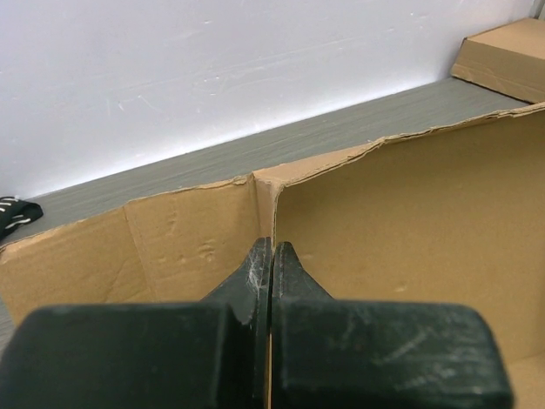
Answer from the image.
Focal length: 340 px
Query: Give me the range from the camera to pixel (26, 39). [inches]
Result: It's roughly 14.3 inches from the lens.
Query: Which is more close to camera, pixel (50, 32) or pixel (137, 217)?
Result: Pixel (137, 217) is nearer.
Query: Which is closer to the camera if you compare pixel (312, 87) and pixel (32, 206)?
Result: Pixel (32, 206).
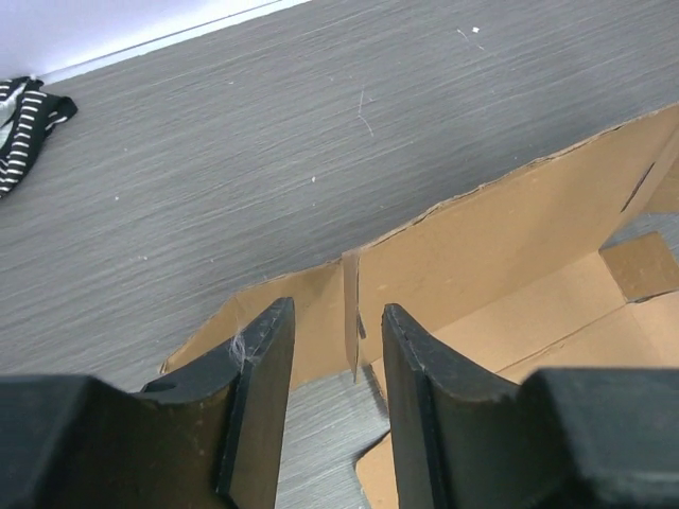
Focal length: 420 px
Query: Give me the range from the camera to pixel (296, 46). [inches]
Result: It's roughly 18.3 inches from the lens.
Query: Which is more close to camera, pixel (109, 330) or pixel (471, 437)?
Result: Pixel (471, 437) is nearer.
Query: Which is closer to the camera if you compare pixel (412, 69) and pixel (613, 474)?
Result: Pixel (613, 474).
